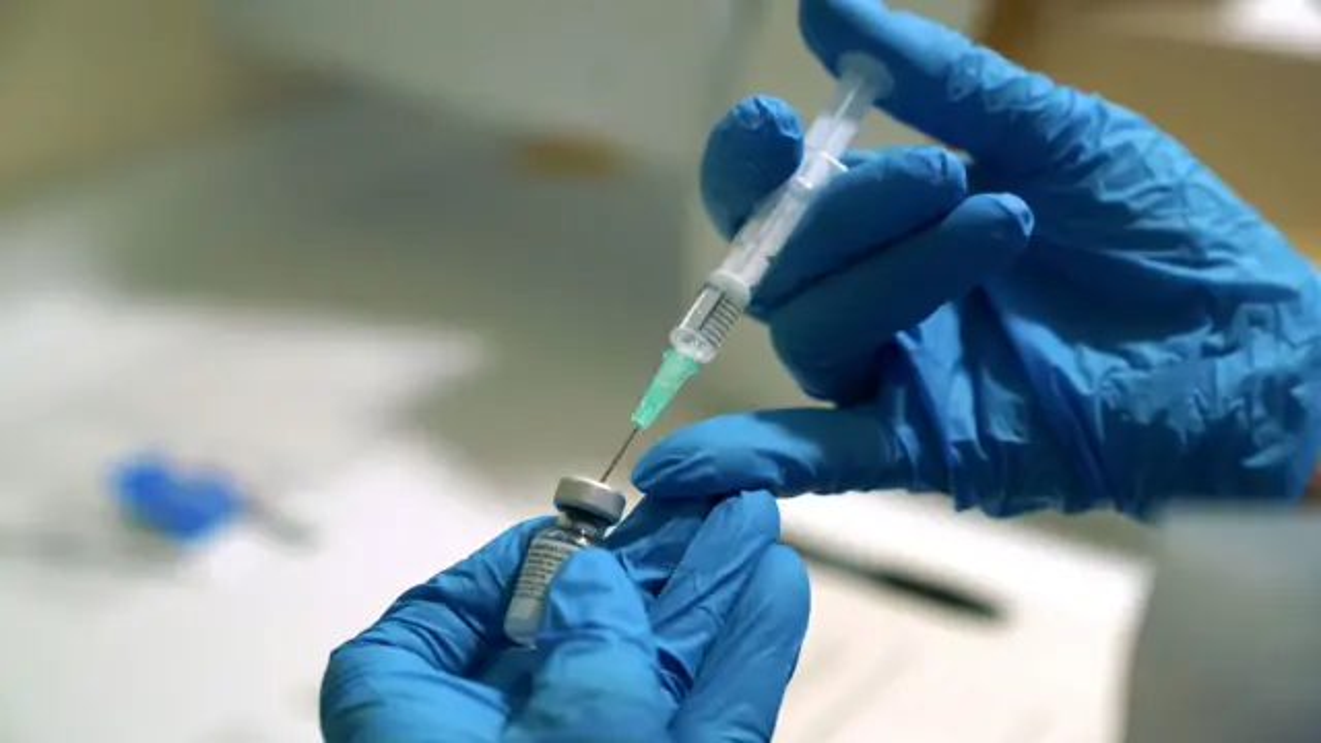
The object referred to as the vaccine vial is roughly 3.3 centimetres long.
